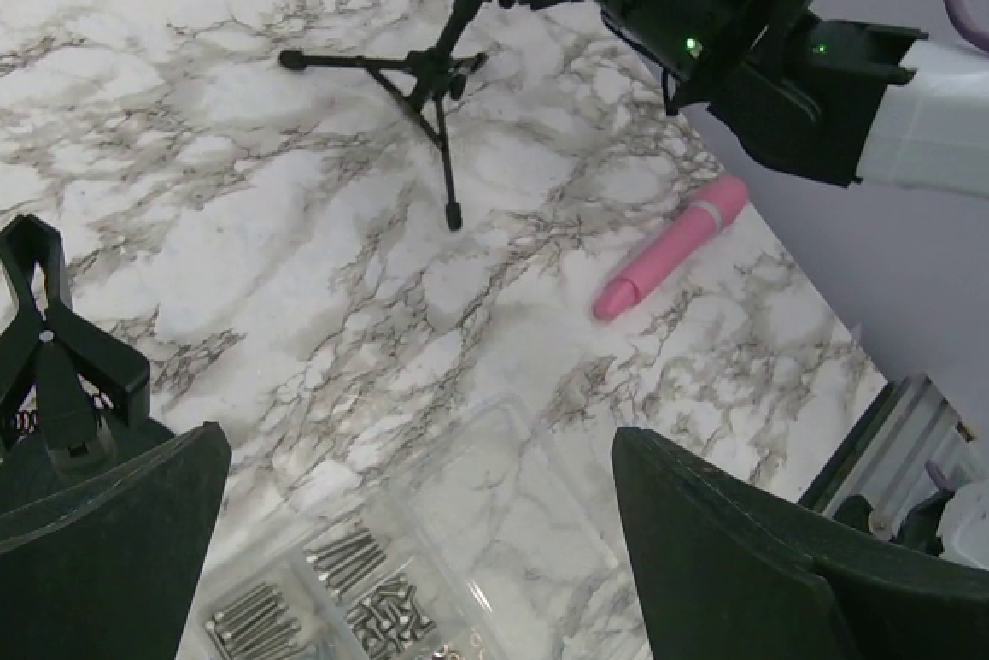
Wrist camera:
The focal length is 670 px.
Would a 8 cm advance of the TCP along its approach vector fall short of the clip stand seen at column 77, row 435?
no

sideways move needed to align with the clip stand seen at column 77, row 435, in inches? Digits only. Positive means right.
-4

